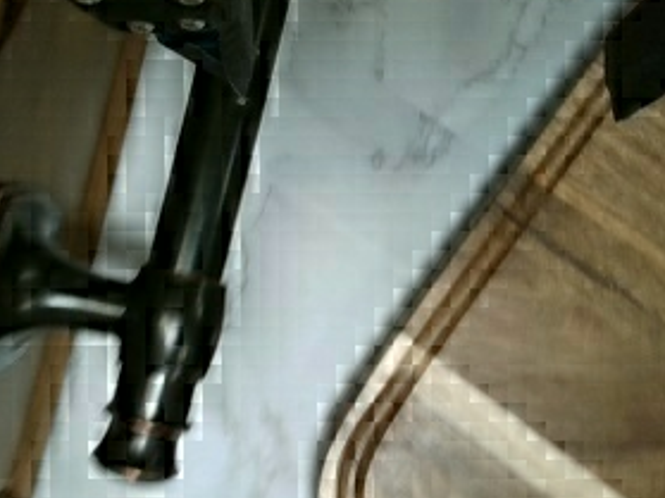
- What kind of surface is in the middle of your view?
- It is a pale, whitish surface with grey marble-like veins.
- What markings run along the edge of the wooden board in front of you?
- Dark grooves run along the board's edge, following its rounded corner.
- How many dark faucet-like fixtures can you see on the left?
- There is one dark, shiny faucet-like fixture.
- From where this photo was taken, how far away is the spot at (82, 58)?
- ~22.1 cm.
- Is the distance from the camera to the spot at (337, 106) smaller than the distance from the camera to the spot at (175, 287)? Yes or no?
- No.
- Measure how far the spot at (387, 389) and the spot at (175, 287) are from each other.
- ~9.9 cm.
